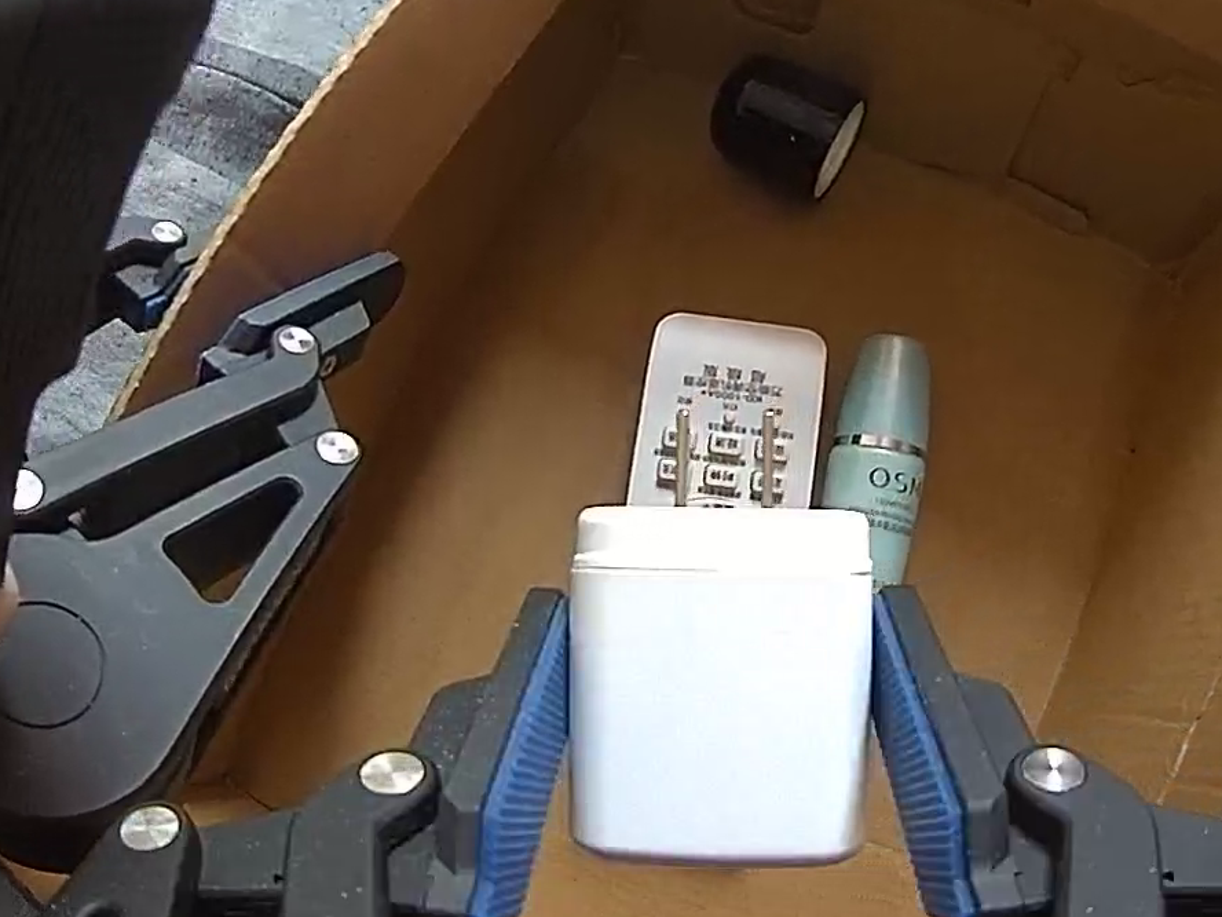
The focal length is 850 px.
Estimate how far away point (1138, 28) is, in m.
0.18
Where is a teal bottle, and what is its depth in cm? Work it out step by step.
Location: (885, 430)
Edges: (828, 449), (927, 468)
Apparent size = √((927 − 828)² + (468 − 449)²) = 101 px
True size ≈ 2.7 cm
Depth = focal length × true size / apparent size = 850 × 2.7 / 101 = 22.7 cm
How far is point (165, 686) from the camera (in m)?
0.08
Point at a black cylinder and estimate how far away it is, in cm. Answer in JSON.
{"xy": [782, 127], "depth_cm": 24.0}
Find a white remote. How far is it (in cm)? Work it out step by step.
Location: (741, 375)
Edges: (639, 406), (821, 430)
Apparent size = √((821 − 639)² + (430 − 406)²) = 184 px
True size ≈ 4.8 cm
Depth = focal length × true size / apparent size = 850 × 4.8 / 184 = 22.2 cm
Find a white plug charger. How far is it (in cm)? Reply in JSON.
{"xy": [720, 705], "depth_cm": 10.5}
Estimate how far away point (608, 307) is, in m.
0.25
